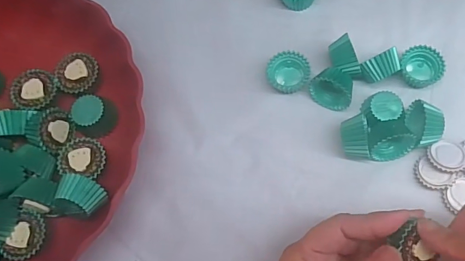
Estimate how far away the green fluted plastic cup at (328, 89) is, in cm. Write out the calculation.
Edges: (308, 87), (352, 87)
True size ≈ 3.3 cm
Size in the image = 352 - 308 = 44 px
Focal length ≈ 420 px
Depth = focal length × true size / size in the image = 420 × 3.3 / 44 = 31.5 cm
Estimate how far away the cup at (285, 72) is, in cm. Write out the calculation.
Edges: (265, 72), (310, 72)
True size ≈ 3.5 cm
Size in the image = 310 - 265 = 45 px
Depth = focal length × true size / size in the image = 420 × 3.5 / 45 = 32.7 cm
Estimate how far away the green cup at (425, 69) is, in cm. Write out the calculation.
Edges: (400, 66), (445, 66)
True size ≈ 3.5 cm
Size in the image = 445 - 400 = 45 px
Depth = focal length × true size / size in the image = 420 × 3.5 / 45 = 32.7 cm
